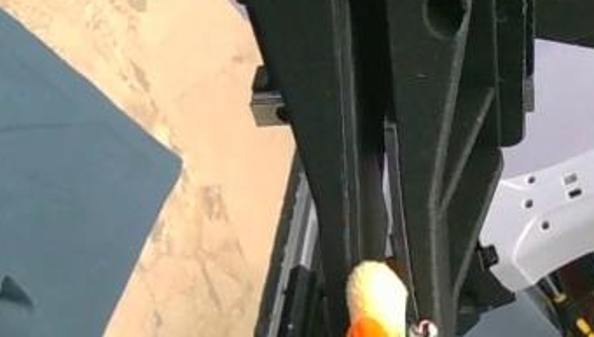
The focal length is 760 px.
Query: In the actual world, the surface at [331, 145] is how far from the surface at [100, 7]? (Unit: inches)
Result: About 17 inches, straight-line.
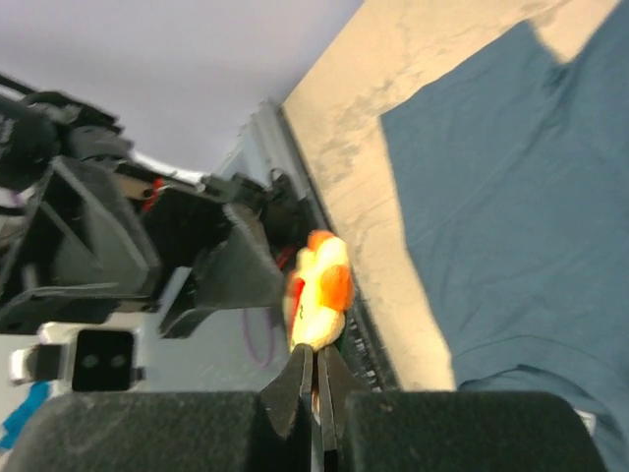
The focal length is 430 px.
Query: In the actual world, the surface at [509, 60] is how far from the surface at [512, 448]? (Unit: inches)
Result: About 19 inches, straight-line.
